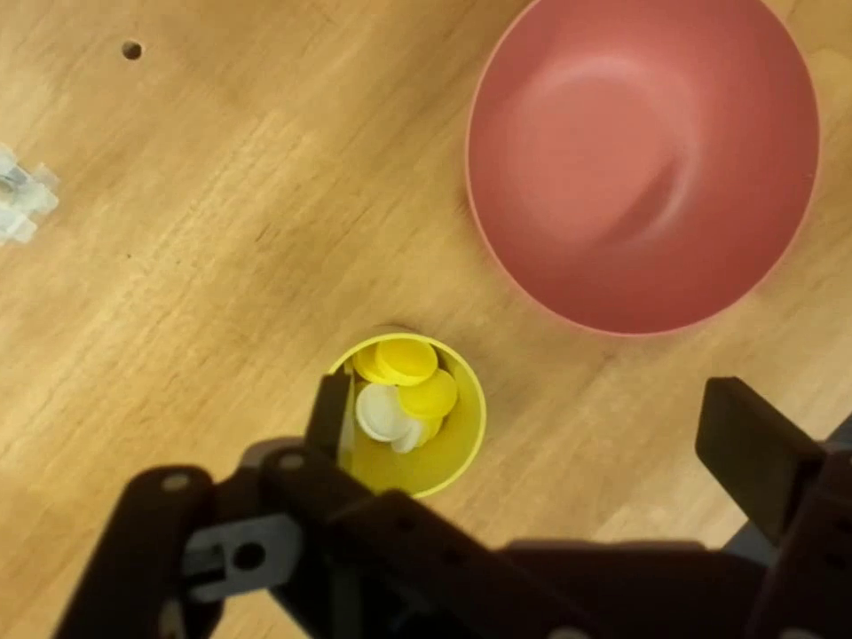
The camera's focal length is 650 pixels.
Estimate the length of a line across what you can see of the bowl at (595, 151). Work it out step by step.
Physical size ≈ 16.6 cm
Edges: (466, 167), (816, 167)
Size in pixels = 816 - 466 = 350 px
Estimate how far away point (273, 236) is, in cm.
35.3
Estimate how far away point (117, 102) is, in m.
0.334
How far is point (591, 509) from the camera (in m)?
0.402
